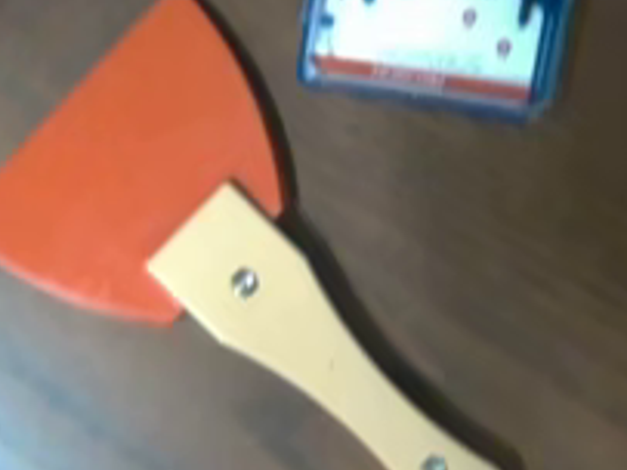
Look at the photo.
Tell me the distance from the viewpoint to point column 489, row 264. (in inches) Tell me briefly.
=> Relative to the camera, point column 489, row 264 sits at a depth of 12.2 inches.
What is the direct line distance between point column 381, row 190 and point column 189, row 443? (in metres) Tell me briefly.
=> Point column 189, row 443 lies at a distance from point column 381, row 190 of about 0.095 metres.
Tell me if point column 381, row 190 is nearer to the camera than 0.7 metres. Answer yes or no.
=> yes
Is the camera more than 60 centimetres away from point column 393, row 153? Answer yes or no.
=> no
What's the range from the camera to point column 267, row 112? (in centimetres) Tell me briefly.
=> Looking through the camera, point column 267, row 112 is about 30.6 centimetres away.
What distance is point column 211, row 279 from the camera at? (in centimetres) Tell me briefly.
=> The depth of point column 211, row 279 is 28.7 centimetres.
